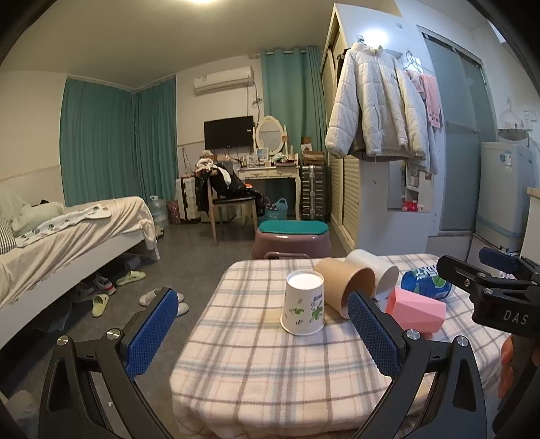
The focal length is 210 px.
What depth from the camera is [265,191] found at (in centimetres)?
265.4

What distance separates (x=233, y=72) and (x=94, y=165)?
2445mm

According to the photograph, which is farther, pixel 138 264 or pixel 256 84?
pixel 256 84

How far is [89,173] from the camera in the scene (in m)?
2.132

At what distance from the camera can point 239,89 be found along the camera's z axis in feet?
8.146

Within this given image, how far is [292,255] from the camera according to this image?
82.5 centimetres

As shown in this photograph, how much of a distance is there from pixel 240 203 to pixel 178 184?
1322mm

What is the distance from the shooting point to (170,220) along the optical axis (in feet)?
9.413

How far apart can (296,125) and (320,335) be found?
2737 millimetres

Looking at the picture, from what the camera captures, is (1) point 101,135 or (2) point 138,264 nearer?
(2) point 138,264

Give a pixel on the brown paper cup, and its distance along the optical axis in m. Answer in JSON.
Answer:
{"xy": [344, 285], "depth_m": 0.272}

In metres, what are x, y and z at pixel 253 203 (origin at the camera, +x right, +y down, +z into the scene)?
(-0.075, -0.249, 1.869)

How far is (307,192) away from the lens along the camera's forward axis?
7.786 ft

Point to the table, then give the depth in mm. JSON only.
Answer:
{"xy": [257, 368], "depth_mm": 224}

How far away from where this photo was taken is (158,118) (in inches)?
111.33

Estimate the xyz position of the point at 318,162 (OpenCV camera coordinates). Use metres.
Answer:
(0.655, -0.803, 2.289)

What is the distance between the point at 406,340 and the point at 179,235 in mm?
2570

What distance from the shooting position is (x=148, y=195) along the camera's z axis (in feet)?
10.716

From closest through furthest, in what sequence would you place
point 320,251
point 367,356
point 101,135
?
point 367,356 < point 320,251 < point 101,135
